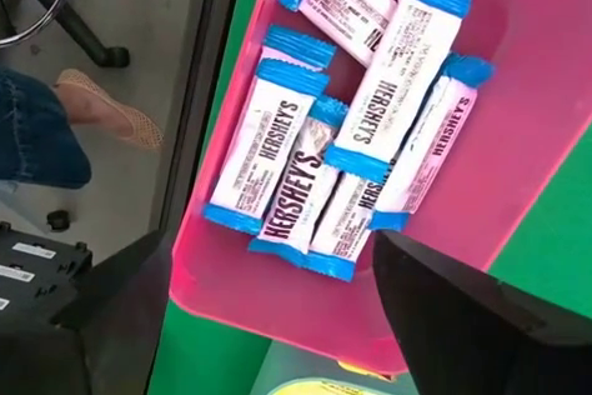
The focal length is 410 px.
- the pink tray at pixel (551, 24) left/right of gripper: Right
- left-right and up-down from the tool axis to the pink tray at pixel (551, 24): Right: 119 mm; up: 56 mm
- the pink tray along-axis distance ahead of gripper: 82 mm
